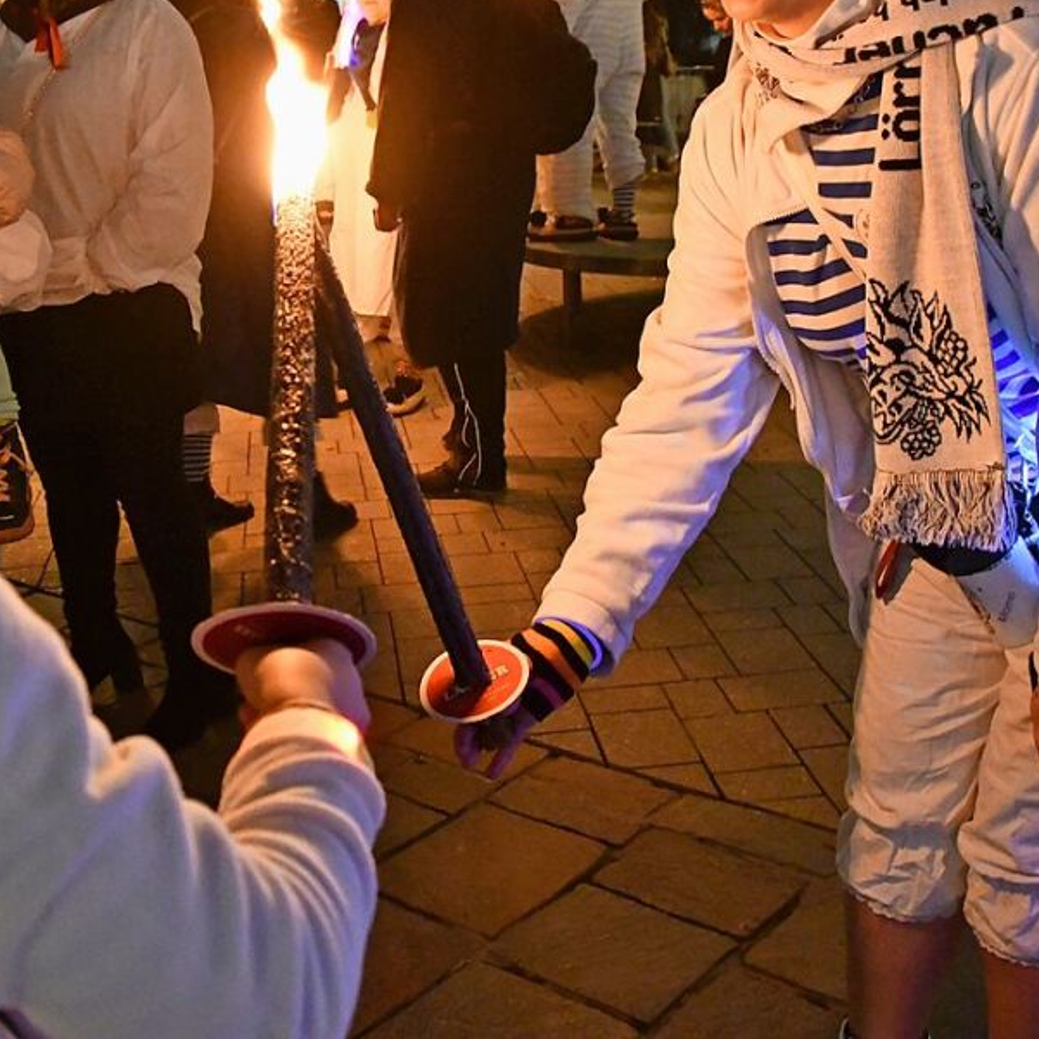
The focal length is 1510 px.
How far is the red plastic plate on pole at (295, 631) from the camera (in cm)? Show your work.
Opposite edges: (192, 647), (374, 636)
Physical size ≈ 15.8 cm
Size in pixels = √((374 − 192)² + (647 − 636)²) = 182 px
Distance = focal length × physical size ÷ size in pixels = 1510 × 15.8 ÷ 182 = 131.1 cm
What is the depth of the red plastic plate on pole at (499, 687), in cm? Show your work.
Opposite edges: (419, 699), (532, 663)
Physical size ≈ 15.3 cm
Size in pixels = √((532 − 419)² + (699 − 663)²) = 119 px
Distance = focal length × physical size ÷ size in pixels = 1510 × 15.3 ÷ 119 = 194.1 cm
